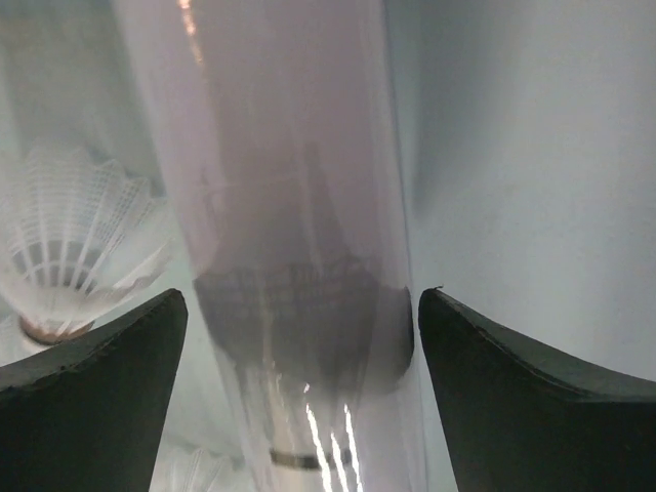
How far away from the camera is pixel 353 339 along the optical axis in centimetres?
11.7

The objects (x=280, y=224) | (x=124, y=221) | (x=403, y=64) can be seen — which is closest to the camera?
(x=280, y=224)

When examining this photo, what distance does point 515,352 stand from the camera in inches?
3.62

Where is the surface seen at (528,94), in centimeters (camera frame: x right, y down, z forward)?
(6.6, -5.0, 14.9)

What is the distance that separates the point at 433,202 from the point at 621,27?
7.8 cm

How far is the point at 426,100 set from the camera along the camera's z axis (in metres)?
0.150

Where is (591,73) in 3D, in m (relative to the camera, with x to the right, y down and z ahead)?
(0.085, -0.056, 0.146)

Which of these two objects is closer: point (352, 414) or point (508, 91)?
point (352, 414)

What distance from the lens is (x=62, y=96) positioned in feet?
0.489

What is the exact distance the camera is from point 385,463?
13.2 cm

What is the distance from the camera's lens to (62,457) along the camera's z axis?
7.2cm

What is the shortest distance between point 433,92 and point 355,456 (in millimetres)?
117

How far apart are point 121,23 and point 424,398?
189 mm

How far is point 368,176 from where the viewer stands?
113mm

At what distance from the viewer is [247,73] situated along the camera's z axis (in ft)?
0.316

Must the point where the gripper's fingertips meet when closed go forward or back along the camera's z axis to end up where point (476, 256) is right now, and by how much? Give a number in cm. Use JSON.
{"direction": "forward", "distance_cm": 2.3}

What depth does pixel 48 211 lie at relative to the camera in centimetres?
16.5

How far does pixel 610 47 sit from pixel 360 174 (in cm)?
9.9

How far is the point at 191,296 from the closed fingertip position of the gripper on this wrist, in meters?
0.057

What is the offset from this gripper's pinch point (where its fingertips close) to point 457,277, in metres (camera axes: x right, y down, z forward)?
(0.060, -0.006, 0.027)

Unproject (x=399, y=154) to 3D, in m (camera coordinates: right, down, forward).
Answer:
(0.024, -0.031, 0.153)

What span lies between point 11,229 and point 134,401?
4.44 inches

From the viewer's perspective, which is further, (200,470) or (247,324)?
(200,470)

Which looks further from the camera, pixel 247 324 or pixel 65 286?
pixel 65 286

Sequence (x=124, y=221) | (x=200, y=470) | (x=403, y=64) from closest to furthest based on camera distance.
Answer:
(x=403, y=64) < (x=124, y=221) < (x=200, y=470)

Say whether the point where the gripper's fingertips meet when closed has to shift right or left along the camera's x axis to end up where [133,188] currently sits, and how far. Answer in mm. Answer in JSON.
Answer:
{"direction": "left", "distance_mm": 63}
